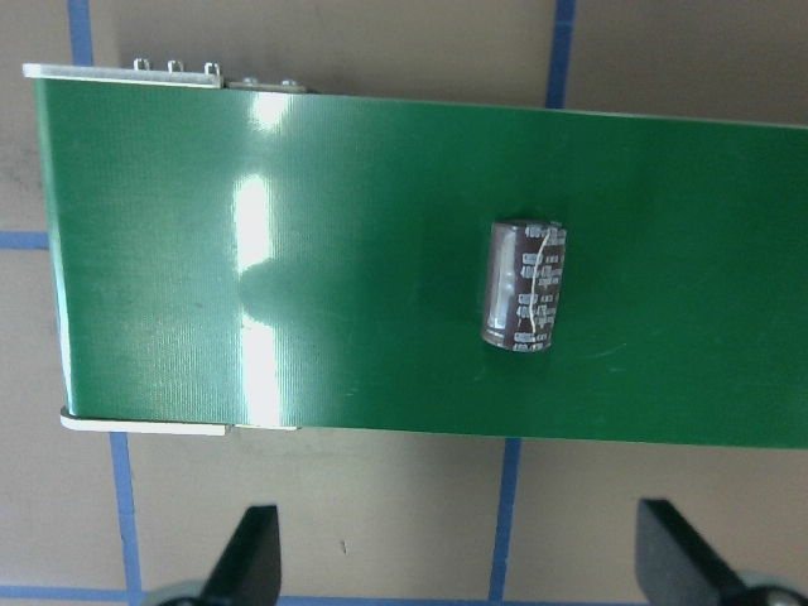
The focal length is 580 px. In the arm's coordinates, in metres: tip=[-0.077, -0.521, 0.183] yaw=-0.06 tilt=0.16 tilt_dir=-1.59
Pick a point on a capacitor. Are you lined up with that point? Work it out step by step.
Capacitor: pixel (525, 255)
Spot straight below the gripper: (432, 365)
Gap right in the picture ≈ 0.038 m
Gap up in the picture ≈ 0.054 m
Picture right, in the arm's axes = (cos(yaw), sin(yaw)) = (cos(-0.06), sin(-0.06)) = (0.998, -0.060)
Picture up, in the arm's axes = (-sin(yaw), cos(yaw)) = (0.060, 0.998)
Move = gap right * picture right + gap up * picture up = 0.038 * (0.998, -0.060) + 0.054 * (0.060, 0.998) = (0.041, 0.052) m
Target = tip + move = (-0.077, -0.521) + (0.041, 0.052) = (-0.036, -0.469) m
Distance to move = sqrt(0.041^2 + 0.052^2) = 0.066 m
Lined up (within 0.02 m)? 0.066 >= 0.02, so no
